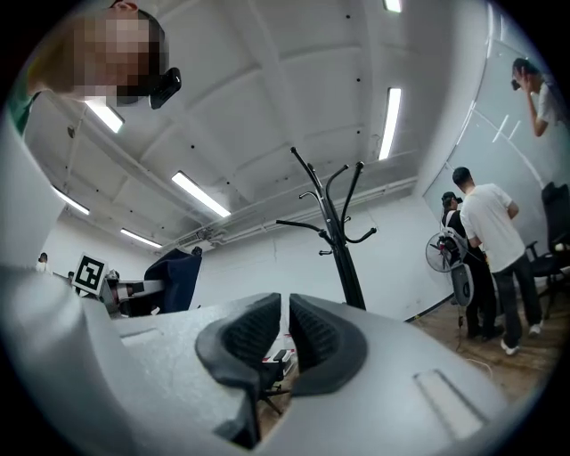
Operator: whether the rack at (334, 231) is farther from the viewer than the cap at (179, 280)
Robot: Yes.
